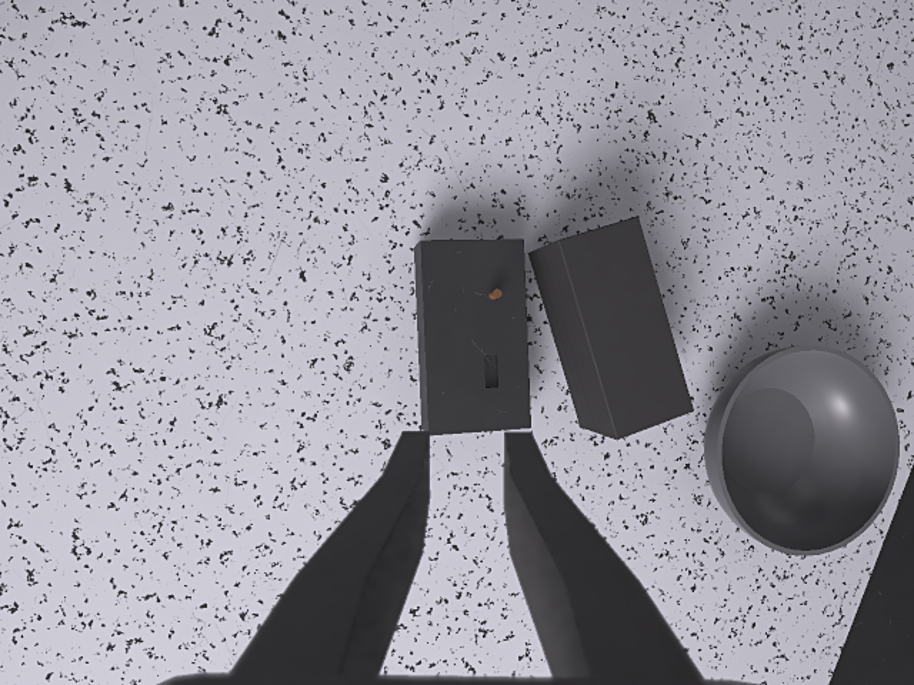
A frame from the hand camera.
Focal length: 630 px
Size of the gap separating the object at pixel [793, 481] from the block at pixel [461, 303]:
13.7 centimetres
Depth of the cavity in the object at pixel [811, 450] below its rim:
4.6 centimetres
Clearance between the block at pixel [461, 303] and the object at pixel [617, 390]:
1.3 centimetres
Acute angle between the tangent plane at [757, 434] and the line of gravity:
90°
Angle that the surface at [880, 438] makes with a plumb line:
10°
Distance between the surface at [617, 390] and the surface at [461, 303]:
12.0 centimetres
